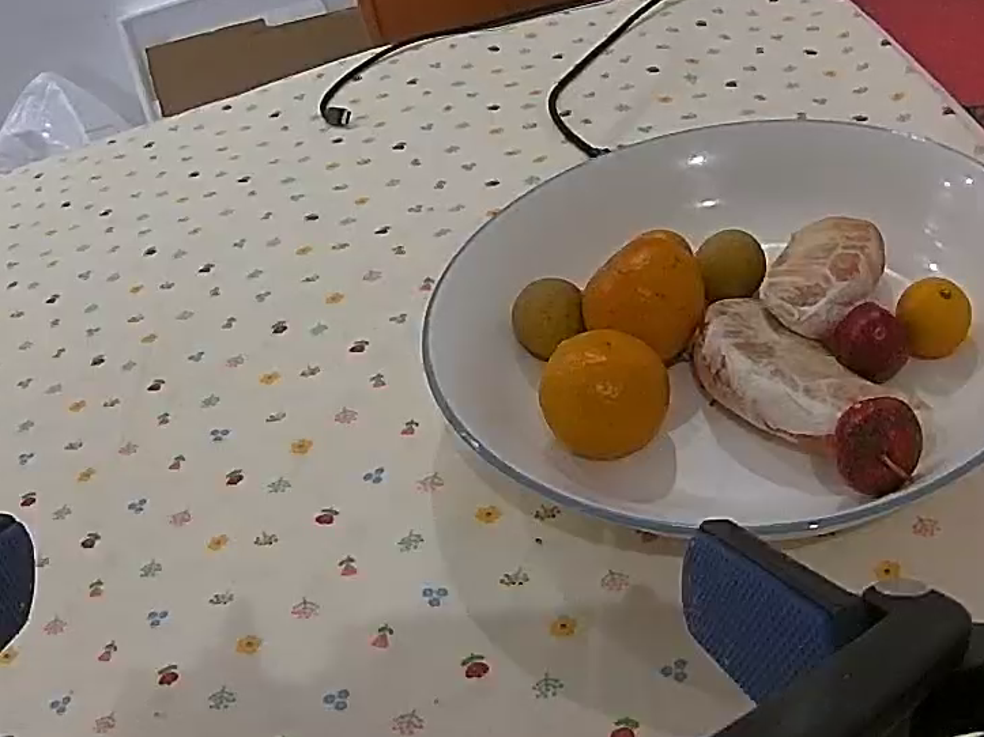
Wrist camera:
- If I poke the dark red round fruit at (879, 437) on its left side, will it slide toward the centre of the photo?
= no
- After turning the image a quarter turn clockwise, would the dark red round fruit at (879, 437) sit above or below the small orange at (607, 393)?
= below
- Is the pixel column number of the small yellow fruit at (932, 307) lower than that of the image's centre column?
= no
